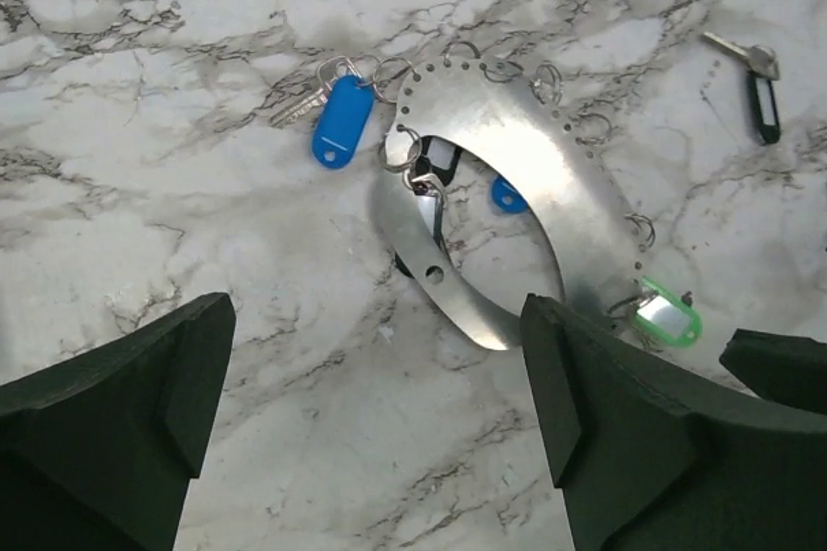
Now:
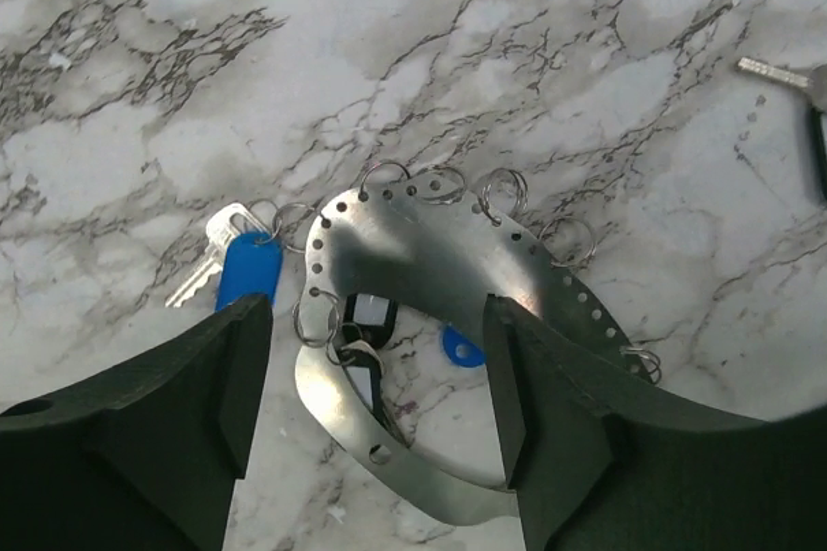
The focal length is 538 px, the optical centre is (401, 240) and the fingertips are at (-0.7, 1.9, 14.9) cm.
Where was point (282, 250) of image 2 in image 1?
[373, 99]
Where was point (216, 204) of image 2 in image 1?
[326, 54]
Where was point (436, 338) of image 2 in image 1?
[486, 190]
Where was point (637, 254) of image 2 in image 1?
[635, 154]
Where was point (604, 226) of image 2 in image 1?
[613, 128]
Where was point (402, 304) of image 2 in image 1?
[465, 153]
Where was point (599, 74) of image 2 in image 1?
[613, 22]
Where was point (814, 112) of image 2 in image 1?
[751, 76]
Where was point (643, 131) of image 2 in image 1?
[640, 67]
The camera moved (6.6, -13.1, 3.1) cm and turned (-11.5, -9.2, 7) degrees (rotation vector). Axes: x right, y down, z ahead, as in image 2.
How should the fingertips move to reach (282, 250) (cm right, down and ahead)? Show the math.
Same point in image 1: (373, 99)
Lens distortion: small
With the camera's turn undone = (373, 99) rotated by (11.5, 9.2, -7) degrees = (436, -25)
Disparity in y = -25 − 250 = -275 px
Pixels from centre = -25 − 240 = -265 px
Depth = (focal length × move down − pixels from centre × move ahead) / disparity = (538 × (-13.1) − (-265) × 3.1) / (-275) = (-7047.8 − (-821.5)) / (-275) = -6226.3 / (-275) = 22.6 cm
Right of the camera = (x − centre x) × depth / focal length = (282 − 401) × 22.6 / 538 = -5.0 cm
Down from the camera = (y − centre y) × depth / focal length = (250 − 240) × 22.6 / 538 = 0.4 cm
From the fingertips = (right, down, depth) − fingertips = (-5.0, 0.4, 22.6) − (-0.7, 1.9, 14.9) = (-4.3, -1.5, 7.7) cm
Between the fingers? no
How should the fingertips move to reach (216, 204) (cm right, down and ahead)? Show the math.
Same point in image 1: (326, 54)
Lens distortion: small
With the camera's turn undone = (326, 54) rotated by (11.5, 9.2, -7) degrees = (379, -68)
Disparity in y = -68 − 204 = -272 px
Pixels from centre = -68 − 240 = -308 px
Depth = (focal length × move down − pixels from centre × move ahead) / disparity = (538 × (-13.1) − (-308) × 3.1) / (-272) = (-7047.8 − (-954.8)) / (-272) = -6093 / (-272) = 22.4 cm
Right of the camera = (x − centre x) × depth / focal length = (216 − 401) × 22.4 / 538 = -7.7 cm
Down from the camera = (y − centre y) × depth / focal length = (204 − 240) × 22.4 / 538 = -1.5 cm
From the fingertips = (right, down, depth) − fingertips = (-7.7, -1.5, 22.4) − (-0.7, 1.9, 14.9) = (-7.0, -3.4, 7.5) cm
Between the fingers? no
